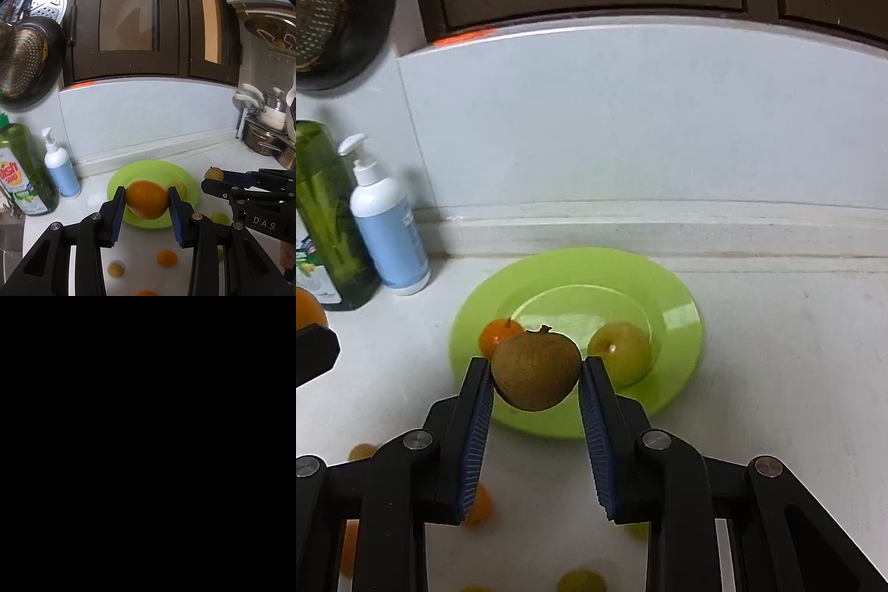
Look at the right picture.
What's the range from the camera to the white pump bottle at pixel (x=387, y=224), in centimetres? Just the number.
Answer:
36.3
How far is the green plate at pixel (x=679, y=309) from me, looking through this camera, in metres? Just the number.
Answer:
0.322
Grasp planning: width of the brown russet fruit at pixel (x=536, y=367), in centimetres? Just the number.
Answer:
2.7
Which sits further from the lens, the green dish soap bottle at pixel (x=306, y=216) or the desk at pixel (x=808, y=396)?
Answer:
green dish soap bottle
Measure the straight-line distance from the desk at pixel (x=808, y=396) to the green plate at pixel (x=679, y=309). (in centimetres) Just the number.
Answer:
14.3
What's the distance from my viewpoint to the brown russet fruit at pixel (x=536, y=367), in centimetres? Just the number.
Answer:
10.8
